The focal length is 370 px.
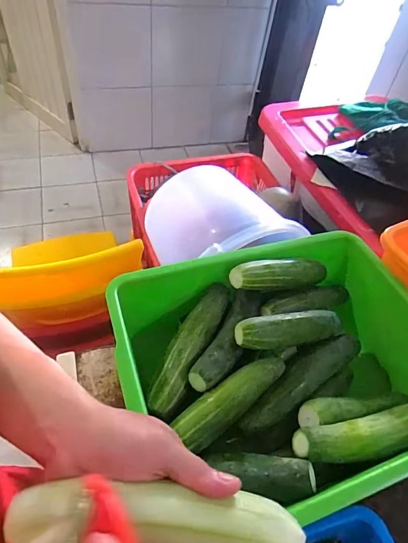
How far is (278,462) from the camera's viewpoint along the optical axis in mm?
371

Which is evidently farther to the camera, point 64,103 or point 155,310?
point 64,103

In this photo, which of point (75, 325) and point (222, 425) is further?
point (75, 325)

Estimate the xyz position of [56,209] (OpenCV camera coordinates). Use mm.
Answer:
(-765, -322, 1893)

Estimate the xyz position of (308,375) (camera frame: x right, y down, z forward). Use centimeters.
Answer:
(13.1, 13.2, 46.1)

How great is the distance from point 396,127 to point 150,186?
0.681m

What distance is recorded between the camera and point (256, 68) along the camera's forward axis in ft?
7.805

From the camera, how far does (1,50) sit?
2.240 meters

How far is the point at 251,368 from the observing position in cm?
44.1

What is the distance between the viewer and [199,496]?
0.763ft

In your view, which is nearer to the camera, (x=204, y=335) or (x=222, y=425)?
(x=222, y=425)

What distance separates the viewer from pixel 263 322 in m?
0.448

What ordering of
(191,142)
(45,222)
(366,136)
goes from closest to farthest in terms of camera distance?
(366,136)
(45,222)
(191,142)

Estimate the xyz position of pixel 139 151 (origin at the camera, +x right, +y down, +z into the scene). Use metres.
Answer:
(-0.426, -0.788, 2.400)

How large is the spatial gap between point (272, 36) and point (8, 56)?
1.627m

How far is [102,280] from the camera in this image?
690 millimetres

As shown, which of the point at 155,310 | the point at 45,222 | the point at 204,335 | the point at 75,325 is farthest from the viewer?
the point at 45,222

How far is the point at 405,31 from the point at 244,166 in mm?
745

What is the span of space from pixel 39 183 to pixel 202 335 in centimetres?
187.5

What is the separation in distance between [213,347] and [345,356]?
180 mm

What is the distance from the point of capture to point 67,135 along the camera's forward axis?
2.244 m

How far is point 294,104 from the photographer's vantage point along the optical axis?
1.175 metres

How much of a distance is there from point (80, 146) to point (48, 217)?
670mm
